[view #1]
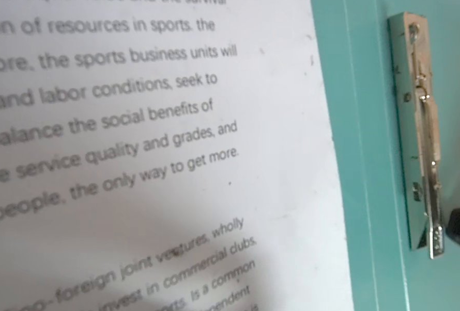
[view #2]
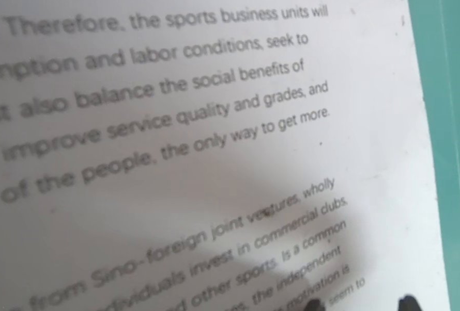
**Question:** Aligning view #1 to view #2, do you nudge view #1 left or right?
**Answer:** right

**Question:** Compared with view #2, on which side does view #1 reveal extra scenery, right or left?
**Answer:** right

